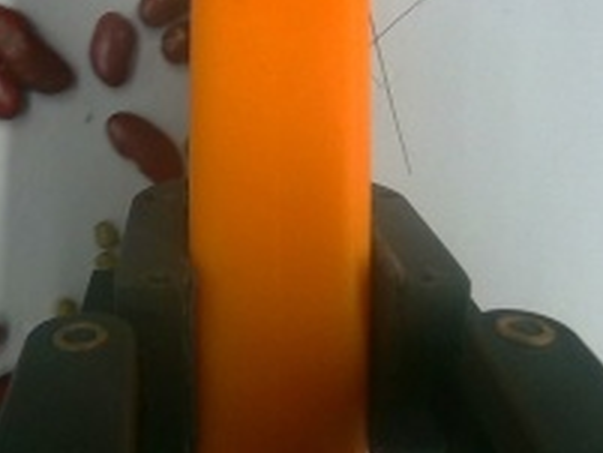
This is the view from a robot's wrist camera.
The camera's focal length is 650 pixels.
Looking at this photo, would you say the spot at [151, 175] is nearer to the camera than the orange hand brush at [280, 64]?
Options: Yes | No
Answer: No
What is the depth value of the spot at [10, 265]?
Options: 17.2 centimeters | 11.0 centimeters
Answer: 11.0 centimeters
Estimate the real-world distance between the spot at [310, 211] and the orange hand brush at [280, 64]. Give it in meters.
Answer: 0.016 meters
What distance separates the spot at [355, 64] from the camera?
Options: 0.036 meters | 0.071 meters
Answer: 0.071 meters
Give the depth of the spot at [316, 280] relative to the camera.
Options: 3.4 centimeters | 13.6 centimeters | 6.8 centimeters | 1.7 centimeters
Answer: 6.8 centimeters
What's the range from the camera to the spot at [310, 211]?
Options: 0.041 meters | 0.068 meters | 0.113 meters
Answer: 0.068 meters
